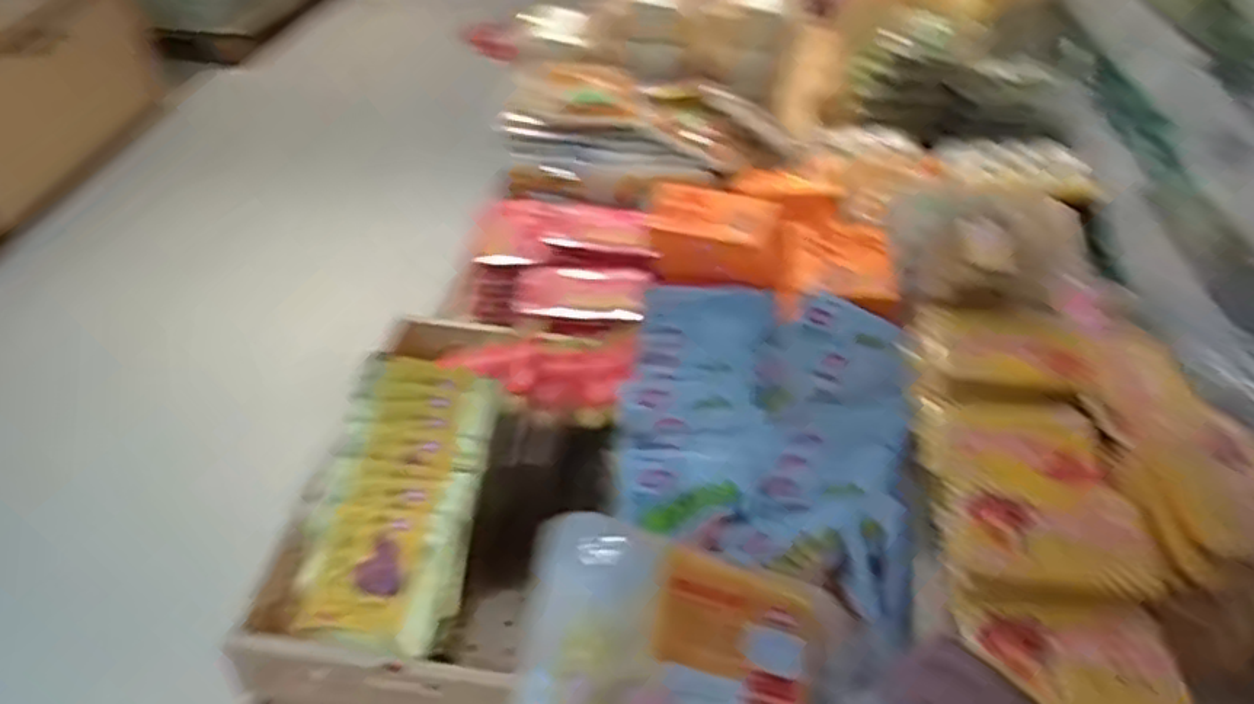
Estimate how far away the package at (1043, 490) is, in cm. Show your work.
Endpoints: (915, 430), (1166, 590)
Actual size: about 33.3 cm
Size in the image = sqrt((1166 - 915)^2 + (590 - 430)^2) = 298 px
Focal length: about 880 px
Depth = focal length * actual size / size in the image = 880 * 33.3 / 298 = 98.3 cm
